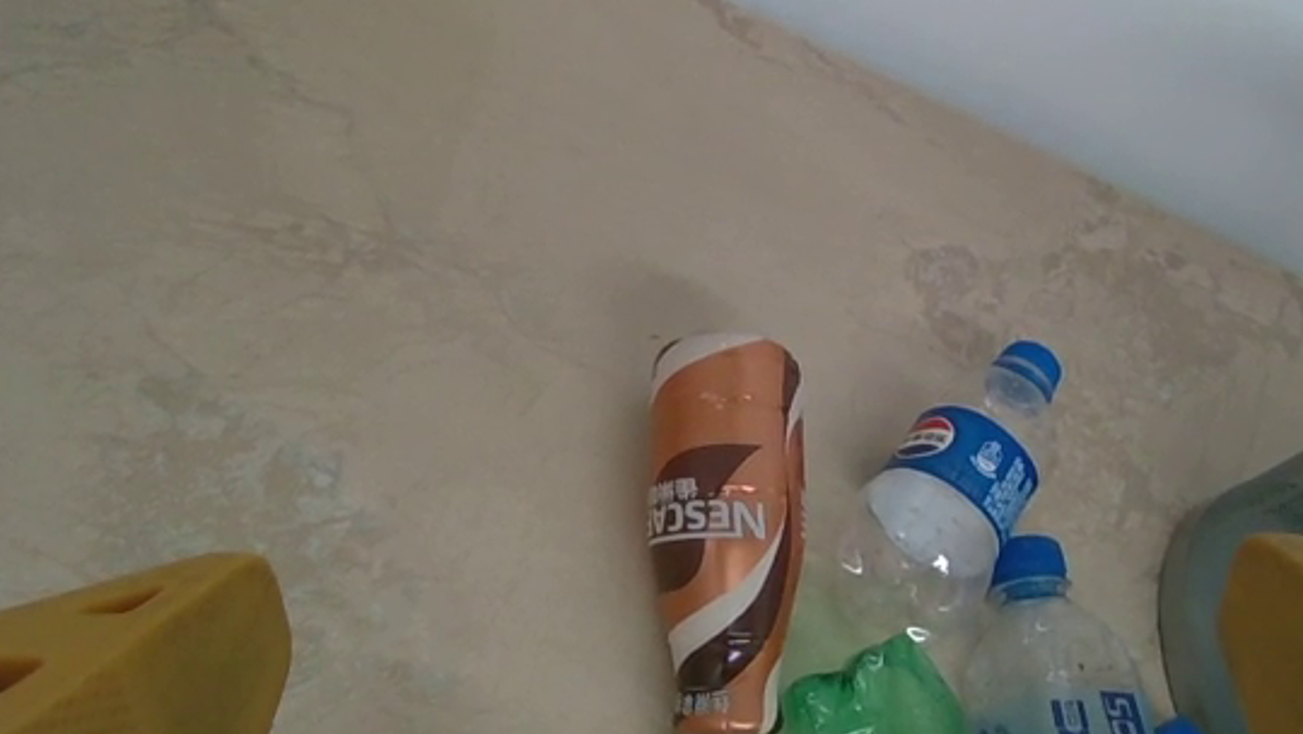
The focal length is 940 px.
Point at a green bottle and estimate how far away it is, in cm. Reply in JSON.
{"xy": [877, 725], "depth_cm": 30.6}
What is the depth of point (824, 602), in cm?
37.9
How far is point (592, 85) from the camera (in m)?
0.484
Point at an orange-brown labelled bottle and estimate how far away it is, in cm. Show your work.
Position in the image: (727, 488)
Edge pixels: (657, 580), (797, 580)
Span in the image = 797 - 657 = 140 px
Real span ≈ 4.8 cm
Depth = focal length × real span / span in the image = 940 × 4.8 / 140 = 32.2 cm
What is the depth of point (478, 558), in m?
0.332
